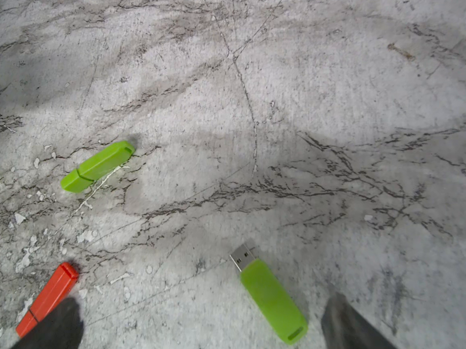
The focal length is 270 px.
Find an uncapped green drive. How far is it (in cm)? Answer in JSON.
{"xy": [271, 299], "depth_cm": 16.3}
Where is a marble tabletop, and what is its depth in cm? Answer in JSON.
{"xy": [328, 73], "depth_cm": 20.5}
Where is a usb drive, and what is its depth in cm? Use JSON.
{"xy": [52, 291], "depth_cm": 20.4}
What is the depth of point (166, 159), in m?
0.220
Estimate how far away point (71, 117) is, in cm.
26.2
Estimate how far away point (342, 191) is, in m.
0.178
